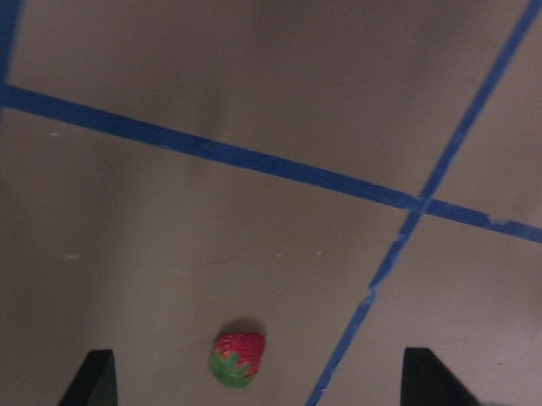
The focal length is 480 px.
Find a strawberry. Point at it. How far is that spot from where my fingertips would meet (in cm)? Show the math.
Where the fingertips would meet: at (257, 360), depth ≈ 15.9 cm
Strawberry: at (236, 355), depth ≈ 30.4 cm
Forward = object depth - fingertip depth = 30.4 - 15.9 = 14.5 cm
Right of the fingertips ≈ -0.3 cm
Down from the fingertips ≈ 3.2 cm
Total distance = √(forward² + right² + down²) = √(14.5² + (-0.3)² + 3.2²) = 14.9 cm
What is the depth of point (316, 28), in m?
0.23
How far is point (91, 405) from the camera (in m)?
0.12
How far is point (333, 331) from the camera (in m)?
0.32
